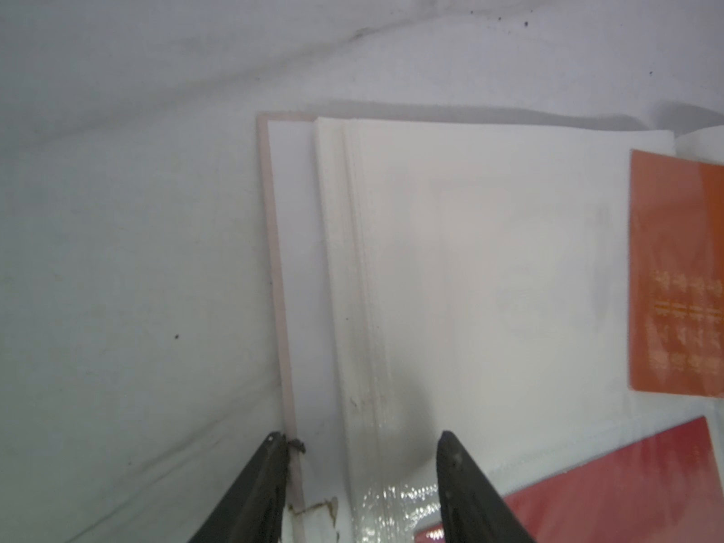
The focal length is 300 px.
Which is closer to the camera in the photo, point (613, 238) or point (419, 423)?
point (419, 423)

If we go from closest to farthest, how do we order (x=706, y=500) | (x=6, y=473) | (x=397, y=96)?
(x=6, y=473), (x=397, y=96), (x=706, y=500)

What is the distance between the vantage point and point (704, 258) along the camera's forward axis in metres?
0.14

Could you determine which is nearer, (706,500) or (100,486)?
(100,486)

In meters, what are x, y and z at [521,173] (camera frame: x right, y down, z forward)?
(0.062, -0.036, 0.122)

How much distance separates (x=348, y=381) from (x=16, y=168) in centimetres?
10.8

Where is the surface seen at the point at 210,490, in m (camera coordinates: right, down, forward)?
(-0.045, 0.061, 0.088)

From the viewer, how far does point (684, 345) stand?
13.4 centimetres

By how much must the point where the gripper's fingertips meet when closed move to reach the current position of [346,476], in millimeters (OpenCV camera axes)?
(-2, 11, 3)

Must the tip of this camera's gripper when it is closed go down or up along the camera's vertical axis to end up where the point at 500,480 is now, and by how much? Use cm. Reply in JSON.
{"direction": "down", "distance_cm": 1.8}

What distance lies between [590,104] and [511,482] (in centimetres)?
15.4

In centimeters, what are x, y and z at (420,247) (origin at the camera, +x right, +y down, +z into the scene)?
(2.0, -0.8, 10.8)

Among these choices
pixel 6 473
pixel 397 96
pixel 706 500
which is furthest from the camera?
pixel 706 500

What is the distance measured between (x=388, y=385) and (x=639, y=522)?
4.54 inches

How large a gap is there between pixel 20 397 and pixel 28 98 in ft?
0.24

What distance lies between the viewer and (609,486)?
0.12 metres

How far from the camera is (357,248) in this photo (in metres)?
0.10

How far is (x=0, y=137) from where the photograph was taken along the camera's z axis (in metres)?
0.08

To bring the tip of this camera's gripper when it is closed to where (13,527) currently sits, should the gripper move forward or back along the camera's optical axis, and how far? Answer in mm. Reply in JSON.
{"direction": "back", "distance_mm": 22}

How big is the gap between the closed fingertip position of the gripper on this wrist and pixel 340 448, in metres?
0.006

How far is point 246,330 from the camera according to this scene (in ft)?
0.31

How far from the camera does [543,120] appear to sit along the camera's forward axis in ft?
0.44

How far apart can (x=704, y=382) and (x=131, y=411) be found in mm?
219

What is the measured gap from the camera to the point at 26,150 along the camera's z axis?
0.08 metres

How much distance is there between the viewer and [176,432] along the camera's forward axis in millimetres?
86

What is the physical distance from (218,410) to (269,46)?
0.363 ft
